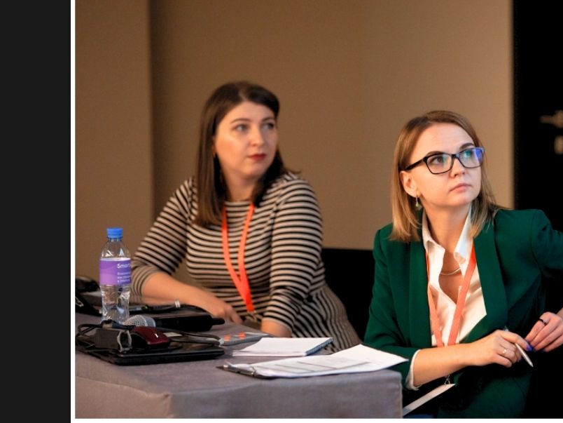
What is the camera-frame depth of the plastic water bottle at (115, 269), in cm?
523.8
